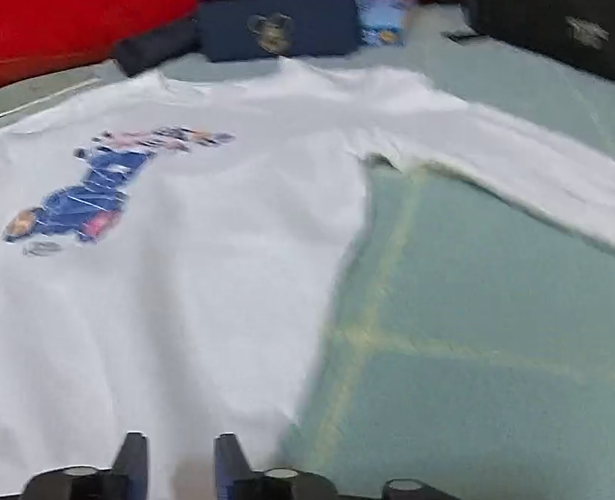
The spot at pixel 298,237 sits 0.322 meters from the camera.
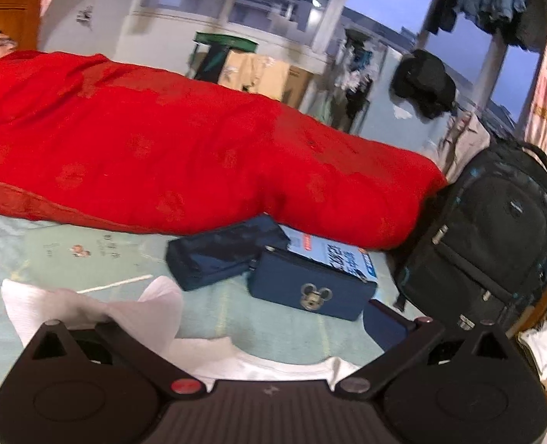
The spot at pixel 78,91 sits 0.493 meters from the camera.
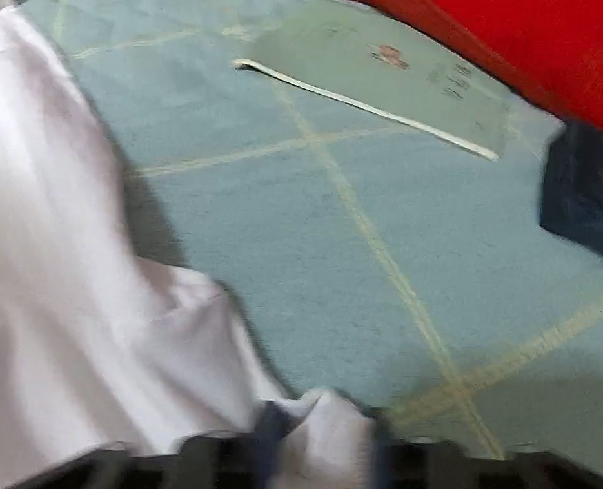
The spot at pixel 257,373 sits 0.165 meters from the camera.
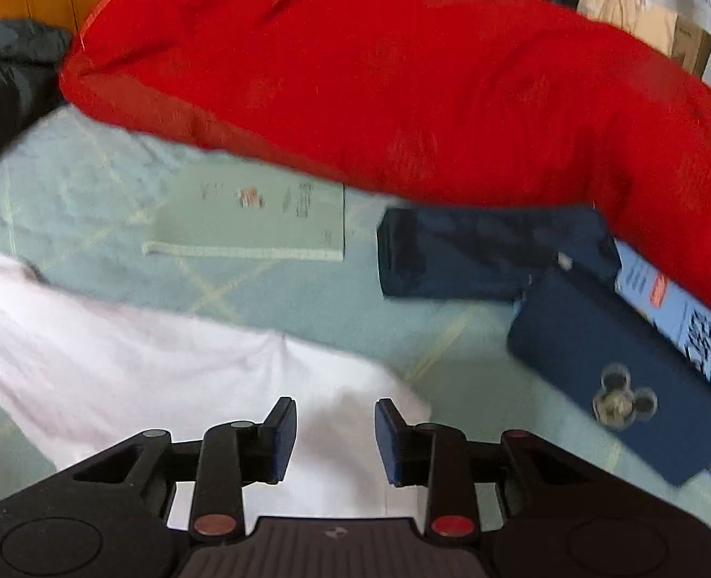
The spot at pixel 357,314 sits 0.300 meters from the camera.
